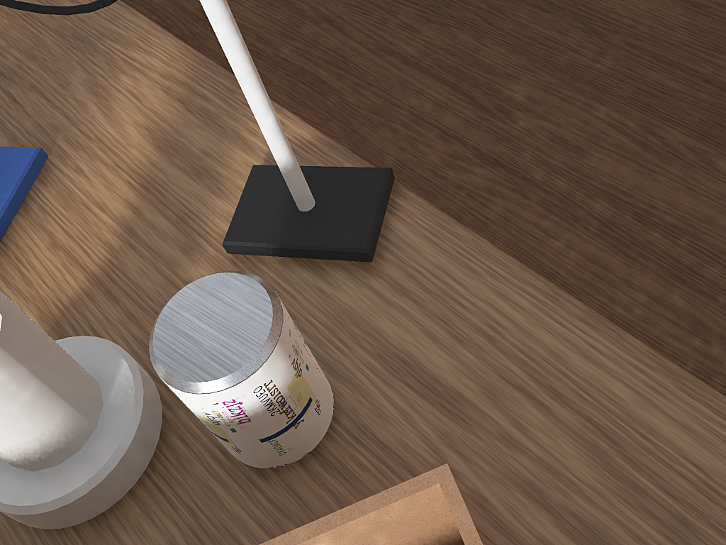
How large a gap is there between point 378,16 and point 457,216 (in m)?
0.633

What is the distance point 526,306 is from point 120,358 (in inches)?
10.20

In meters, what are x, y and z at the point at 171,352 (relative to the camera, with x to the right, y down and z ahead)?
(-0.098, 0.041, 0.421)

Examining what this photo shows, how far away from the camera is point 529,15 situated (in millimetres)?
1767

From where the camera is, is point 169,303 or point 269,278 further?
point 269,278

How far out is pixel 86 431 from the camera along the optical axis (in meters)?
0.489

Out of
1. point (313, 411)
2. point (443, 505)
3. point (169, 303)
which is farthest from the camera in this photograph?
point (313, 411)

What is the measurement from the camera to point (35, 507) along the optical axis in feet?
1.562

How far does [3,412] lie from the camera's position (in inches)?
17.18

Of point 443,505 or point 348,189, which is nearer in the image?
point 443,505

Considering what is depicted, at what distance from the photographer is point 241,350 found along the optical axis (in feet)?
1.349

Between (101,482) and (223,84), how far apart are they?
368 mm

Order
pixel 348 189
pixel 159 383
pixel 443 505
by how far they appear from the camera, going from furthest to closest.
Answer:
pixel 348 189, pixel 159 383, pixel 443 505

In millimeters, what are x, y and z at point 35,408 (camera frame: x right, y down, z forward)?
(-180, 75, 449)

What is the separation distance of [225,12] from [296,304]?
7.86 inches

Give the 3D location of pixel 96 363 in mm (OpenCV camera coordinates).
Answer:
(-171, 58, 524)

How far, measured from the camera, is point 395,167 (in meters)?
1.609

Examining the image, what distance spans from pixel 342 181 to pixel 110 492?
26.0cm

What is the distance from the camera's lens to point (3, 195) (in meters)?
0.670

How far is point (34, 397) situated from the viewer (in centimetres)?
44.6

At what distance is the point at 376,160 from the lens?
1.632 m

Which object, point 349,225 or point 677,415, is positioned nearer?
point 677,415

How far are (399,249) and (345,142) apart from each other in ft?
3.759
